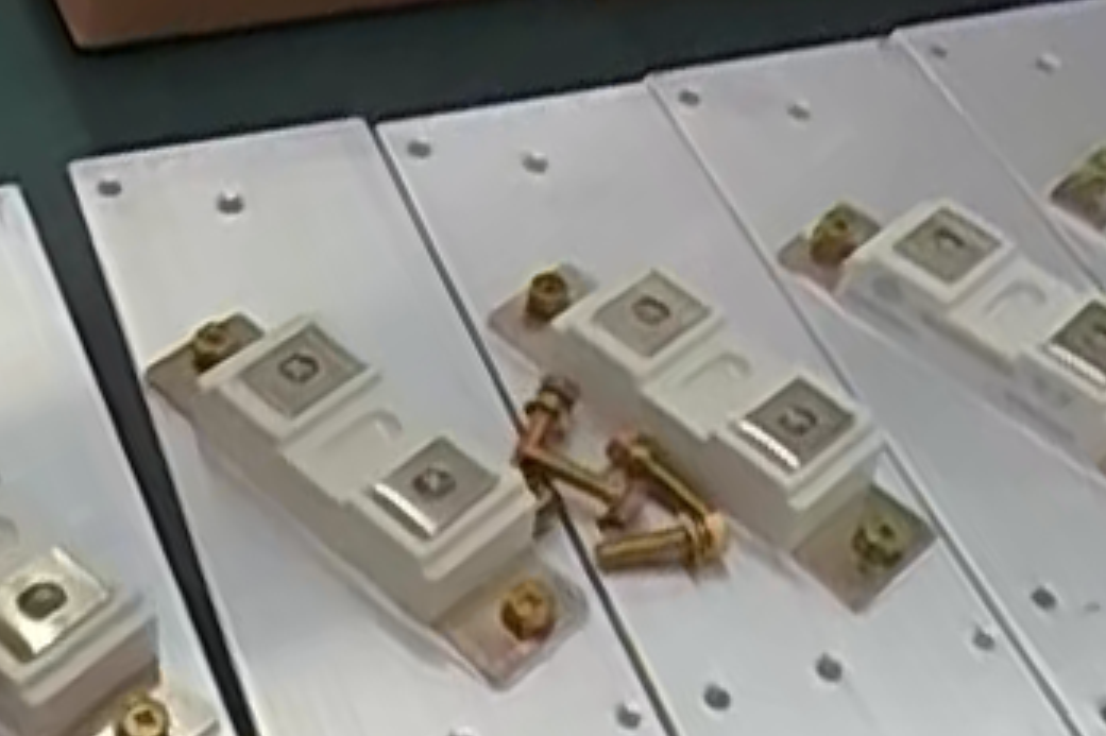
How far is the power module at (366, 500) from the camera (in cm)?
32.9
